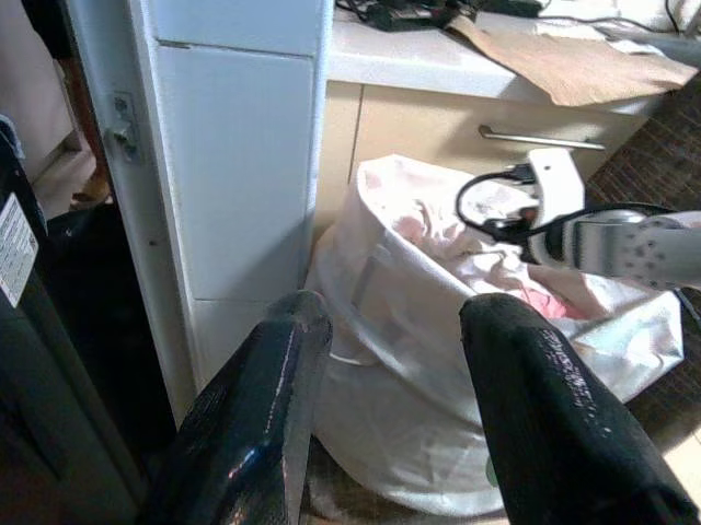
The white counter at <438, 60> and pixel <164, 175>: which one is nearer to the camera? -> pixel <164, 175>
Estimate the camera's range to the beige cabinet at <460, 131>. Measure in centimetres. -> approx. 63.6 centimetres
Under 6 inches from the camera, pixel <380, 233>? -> no
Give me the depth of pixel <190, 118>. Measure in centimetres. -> approx. 35.1 centimetres
